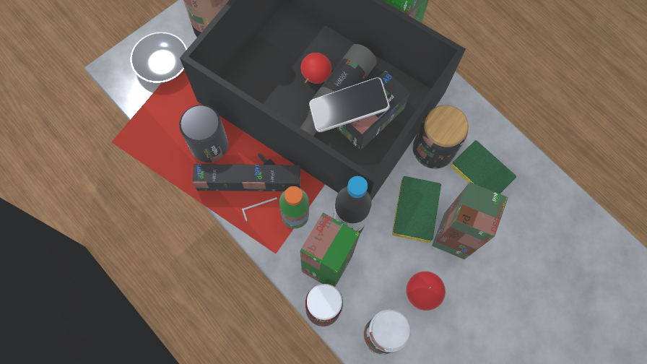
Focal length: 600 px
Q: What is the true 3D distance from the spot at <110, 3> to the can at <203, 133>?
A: Roughly 1349 mm.
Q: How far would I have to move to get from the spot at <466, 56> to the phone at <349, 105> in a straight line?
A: Roughly 1156 mm.
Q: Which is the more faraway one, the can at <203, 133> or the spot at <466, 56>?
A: The spot at <466, 56>.
